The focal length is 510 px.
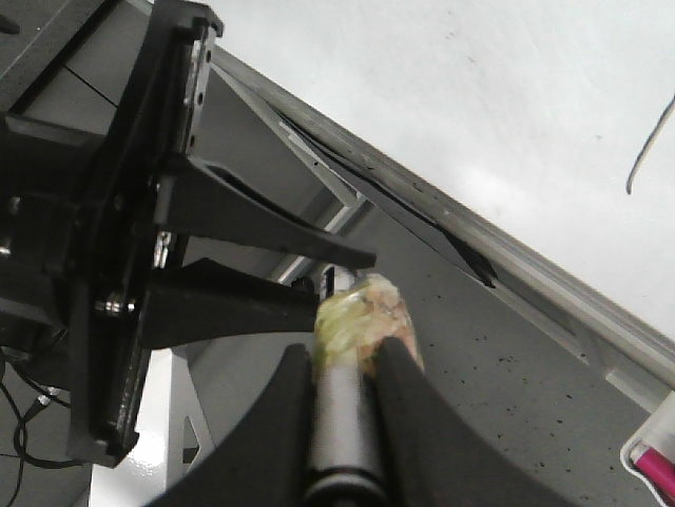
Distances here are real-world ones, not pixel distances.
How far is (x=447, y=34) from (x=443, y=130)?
0.166 ft

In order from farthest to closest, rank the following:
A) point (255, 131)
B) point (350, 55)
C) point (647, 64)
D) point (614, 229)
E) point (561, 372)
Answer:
point (255, 131)
point (561, 372)
point (350, 55)
point (614, 229)
point (647, 64)

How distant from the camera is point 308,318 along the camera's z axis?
18.0 centimetres

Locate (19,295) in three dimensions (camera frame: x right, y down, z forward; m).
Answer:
(-0.099, 0.016, 0.160)

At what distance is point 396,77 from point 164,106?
176 mm

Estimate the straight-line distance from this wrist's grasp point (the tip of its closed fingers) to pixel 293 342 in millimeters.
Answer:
1276

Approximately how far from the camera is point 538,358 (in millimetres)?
1057

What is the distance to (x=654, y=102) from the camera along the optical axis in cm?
19.6

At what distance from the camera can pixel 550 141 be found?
0.783ft

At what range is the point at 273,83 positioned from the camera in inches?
17.57

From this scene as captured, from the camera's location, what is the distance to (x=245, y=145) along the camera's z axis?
1168 mm

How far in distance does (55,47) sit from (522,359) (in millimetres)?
1019

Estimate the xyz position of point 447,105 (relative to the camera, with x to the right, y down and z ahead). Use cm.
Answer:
(5.8, -7.6, 28.5)

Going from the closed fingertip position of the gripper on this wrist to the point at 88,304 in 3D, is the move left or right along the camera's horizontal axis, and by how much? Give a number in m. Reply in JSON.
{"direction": "left", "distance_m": 0.078}

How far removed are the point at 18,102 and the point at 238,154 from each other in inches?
17.30

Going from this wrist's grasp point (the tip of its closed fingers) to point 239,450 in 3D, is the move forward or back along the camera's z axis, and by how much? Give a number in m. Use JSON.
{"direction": "back", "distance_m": 0.044}

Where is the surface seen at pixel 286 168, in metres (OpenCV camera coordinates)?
(-0.135, -0.181, 1.262)

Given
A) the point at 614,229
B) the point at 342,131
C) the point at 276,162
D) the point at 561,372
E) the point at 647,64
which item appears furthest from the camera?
the point at 276,162

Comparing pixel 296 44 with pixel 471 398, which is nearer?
pixel 296 44

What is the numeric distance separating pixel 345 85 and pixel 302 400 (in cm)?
30.4

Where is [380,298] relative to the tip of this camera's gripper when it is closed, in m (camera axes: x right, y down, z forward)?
(0.008, -0.019, 0.003)

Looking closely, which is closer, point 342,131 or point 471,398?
point 342,131

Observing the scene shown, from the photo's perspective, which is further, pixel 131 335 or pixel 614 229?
pixel 614 229

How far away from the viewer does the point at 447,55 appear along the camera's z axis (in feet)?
0.899

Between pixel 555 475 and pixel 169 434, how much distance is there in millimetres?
755

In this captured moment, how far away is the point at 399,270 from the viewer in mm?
1300

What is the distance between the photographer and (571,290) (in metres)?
0.254
